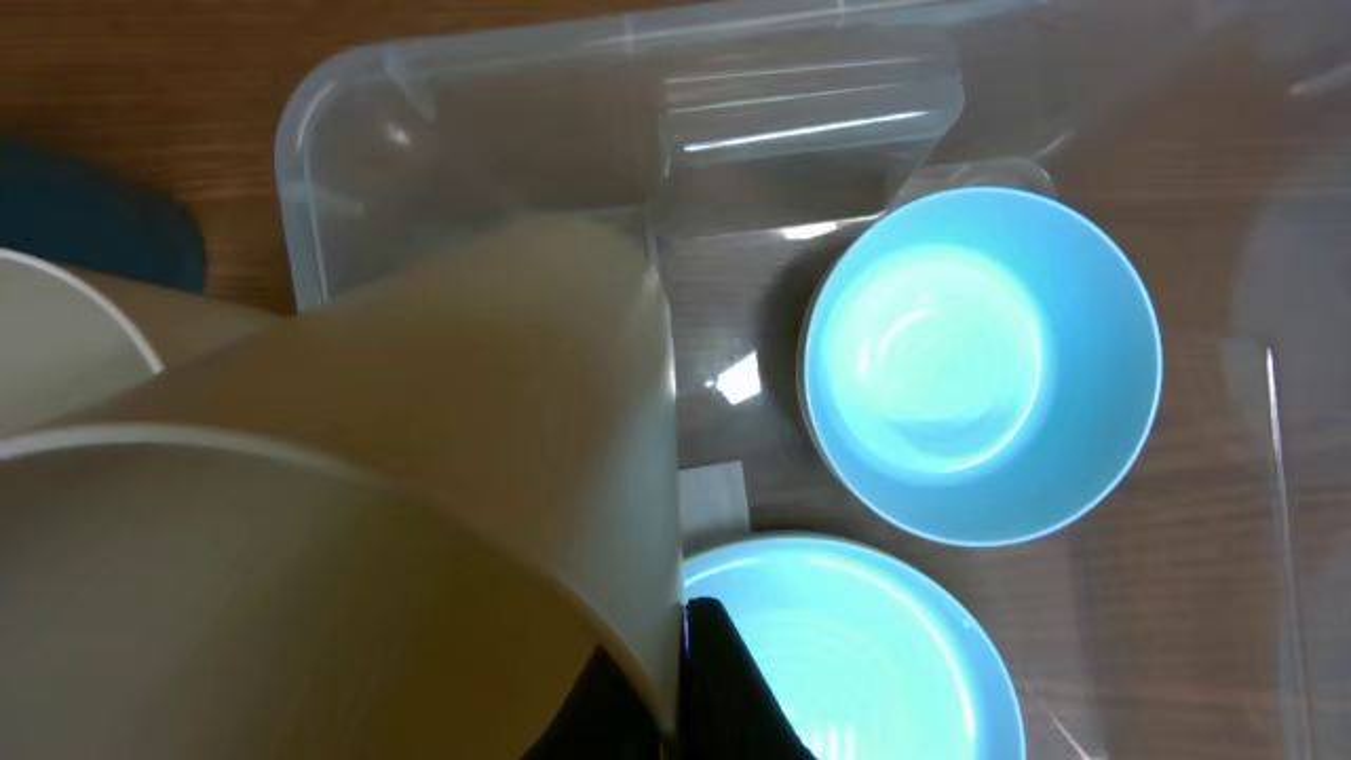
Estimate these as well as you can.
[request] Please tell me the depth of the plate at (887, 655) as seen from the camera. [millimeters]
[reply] 292 millimeters.
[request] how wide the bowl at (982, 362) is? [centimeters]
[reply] 12.1 centimeters.
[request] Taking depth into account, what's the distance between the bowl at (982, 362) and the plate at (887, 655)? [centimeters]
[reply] 13.1 centimeters.
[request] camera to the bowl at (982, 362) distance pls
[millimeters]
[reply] 263 millimeters.
